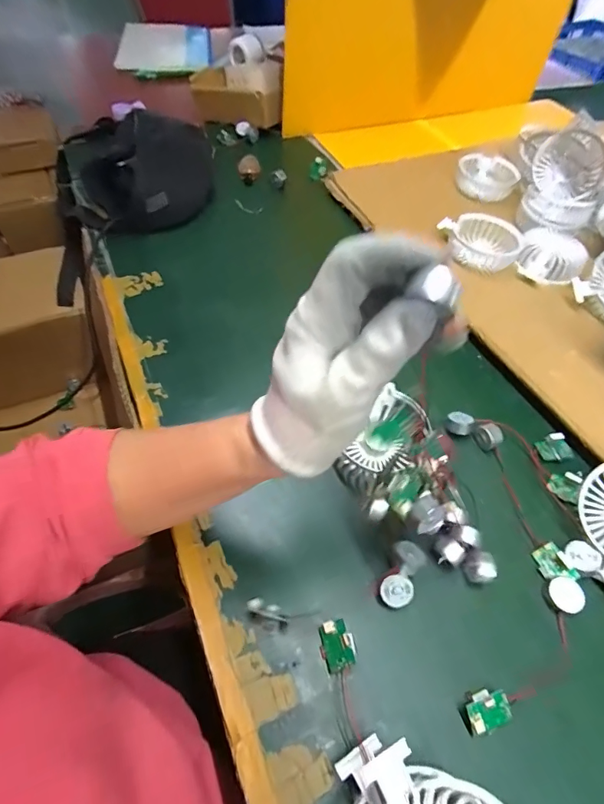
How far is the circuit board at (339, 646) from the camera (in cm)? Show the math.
Edge pixels: (329, 620), (342, 672)
True span ≈ 3.7 cm
Span in pixels = √((342 − 329)² + (672 − 620)²) = 54 px
Focal length ≈ 430 px
Depth = focal length × true span / span in pixels = 430 × 3.7 / 54 = 29.5 cm
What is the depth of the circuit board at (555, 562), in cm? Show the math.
Edge pixels: (548, 542), (576, 580)
True span ≈ 3.7 cm
Span in pixels = √((576 − 548)² + (580 − 542)²) = 47 px
Depth = focal length × true span / span in pixels = 430 × 3.7 / 47 = 33.9 cm
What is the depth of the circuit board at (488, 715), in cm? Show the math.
Edge pixels: (466, 716), (510, 703)
True span ≈ 2.9 cm
Span in pixels = √((510 − 466)² + (716 − 703)²) = 46 px
Depth = focal length × true span / span in pixels = 430 × 2.9 / 46 = 27.1 cm
